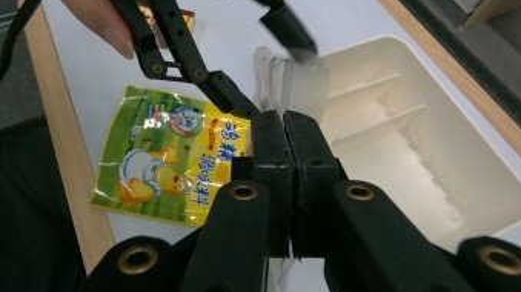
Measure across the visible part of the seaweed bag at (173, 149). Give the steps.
Physical size ≈ 14.2 cm
Endpoints: (157, 217), (187, 96)
Size in the image = √((187 − 157)² + (217 − 96)²) = 125 px
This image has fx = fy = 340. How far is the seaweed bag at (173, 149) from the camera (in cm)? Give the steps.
Distance from the camera = focal length × physical size / size in the image = 340 × 14.2 / 125 = 38.6 cm
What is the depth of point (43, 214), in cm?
44.8
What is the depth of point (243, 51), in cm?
47.8
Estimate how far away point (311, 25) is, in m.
0.518
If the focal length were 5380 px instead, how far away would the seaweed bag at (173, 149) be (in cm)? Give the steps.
Distance from the camera = focal length × physical size / size in the image = 5380 × 14.2 / 125 = 611.2 cm
